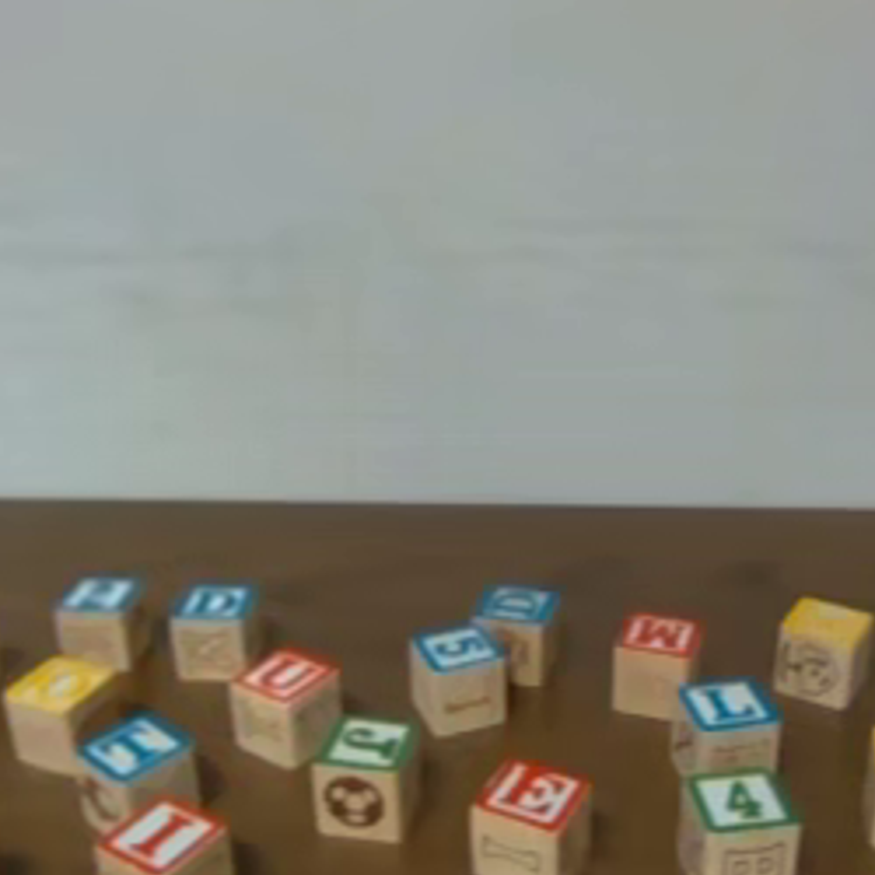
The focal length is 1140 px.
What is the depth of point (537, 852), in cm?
35.6
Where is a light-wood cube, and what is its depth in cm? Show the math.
Position in the image: (530, 813)
Edges: (475, 810), (585, 847)
Span in pixels = √((585 - 475)² + (847 - 810)²) = 116 px
Actual span ≈ 3.7 cm
Distance = focal length · actual span / span in pixels = 1140 · 3.7 / 116 = 36.4 cm
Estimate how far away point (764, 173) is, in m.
0.566
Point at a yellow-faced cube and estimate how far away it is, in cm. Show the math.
Position in the image: (827, 628)
Edges: (814, 701), (833, 605)
Span in pixels = √((833 - 814)² + (701 - 605)²) = 98 px
Actual span ≈ 4.0 cm
Distance = focal length · actual span / span in pixels = 1140 · 4.0 / 98 = 46.5 cm
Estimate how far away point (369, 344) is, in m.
0.613
